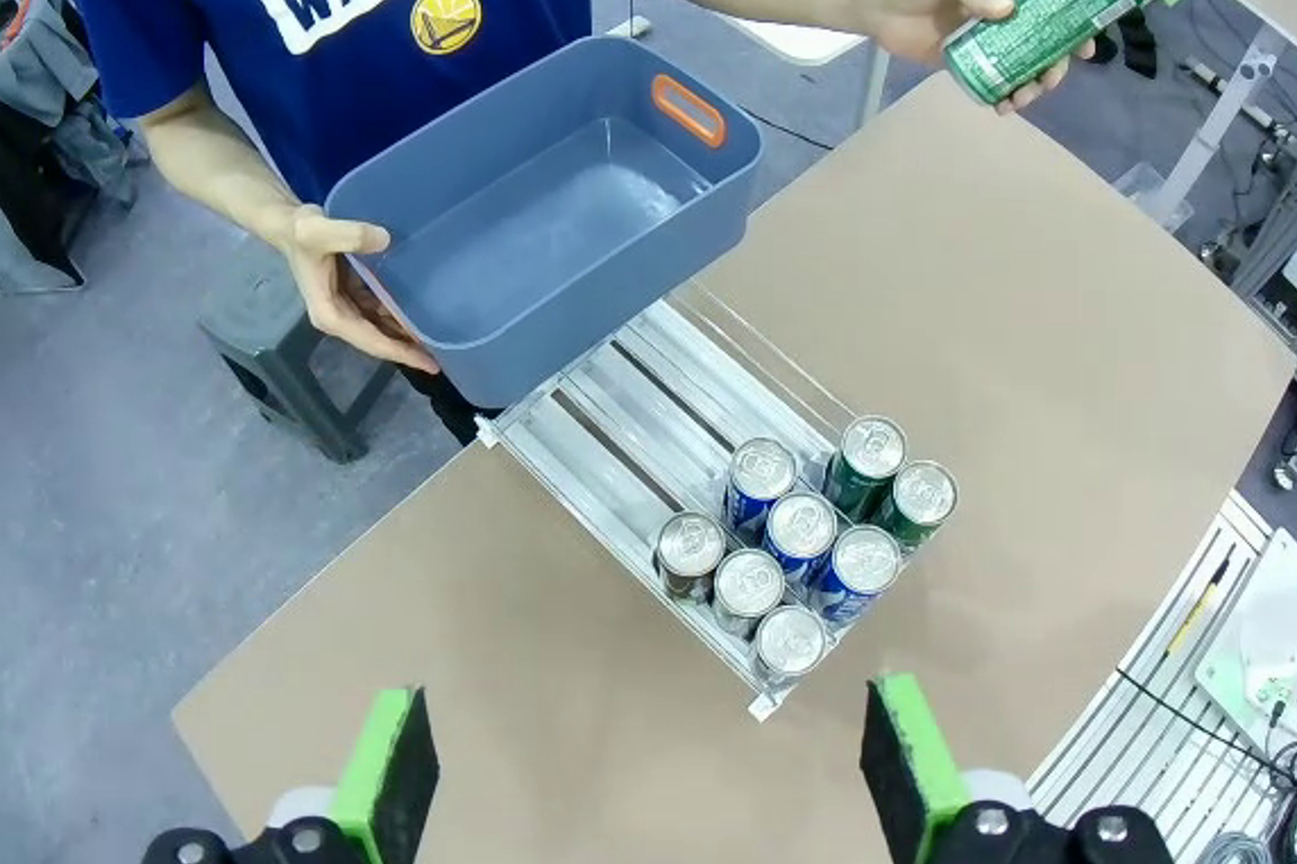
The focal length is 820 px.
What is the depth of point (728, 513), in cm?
67.1
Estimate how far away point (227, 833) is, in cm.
143.2
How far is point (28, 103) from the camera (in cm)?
152.1
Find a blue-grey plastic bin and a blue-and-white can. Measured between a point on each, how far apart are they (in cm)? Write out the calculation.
Blue-grey plastic bin: at (568, 196), depth: about 64.1 cm
Blue-and-white can: at (865, 561), depth: about 57.9 cm
Difference across the image: about 36.3 cm
Depth difference = 64.1 - 57.9 = 6.2 cm
Total distance = sqrt(difference across the image^2 + depth difference^2) = sqrt(36.3^2 + 6.2^2) = 36.8 cm
